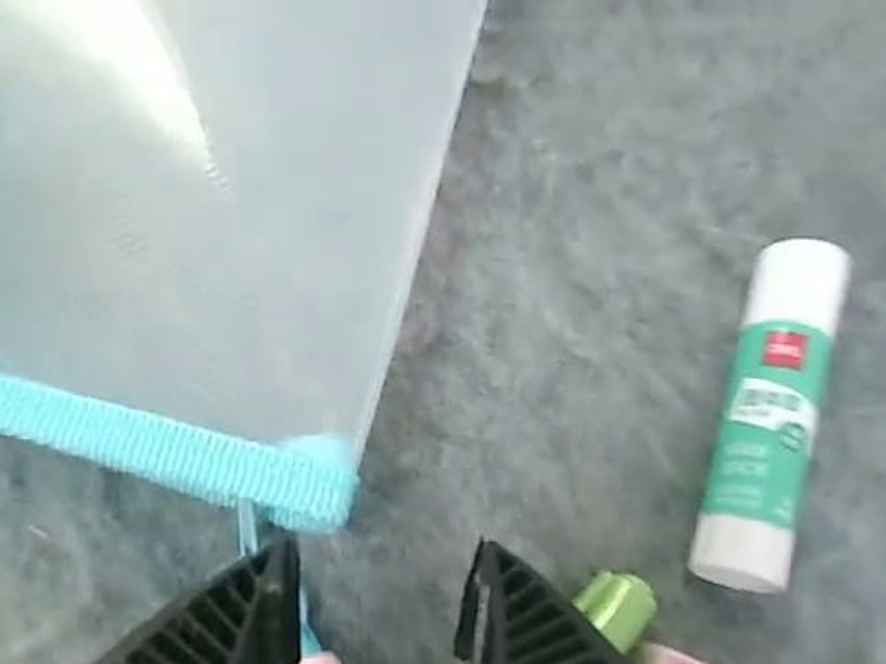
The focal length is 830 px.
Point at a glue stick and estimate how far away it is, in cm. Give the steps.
Pixel: (764, 417)
Endpoints: (734, 587), (804, 239)
Apparent size = sqrt((804 - 734)^2 + (587 - 239)^2) = 355 px
Physical size: about 8.3 cm
Distance from the camera = focal length * physical size / apparent size = 830 * 8.3 / 355 = 19.4 cm
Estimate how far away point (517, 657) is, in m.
0.106
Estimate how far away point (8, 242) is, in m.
0.185
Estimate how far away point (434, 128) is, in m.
0.206
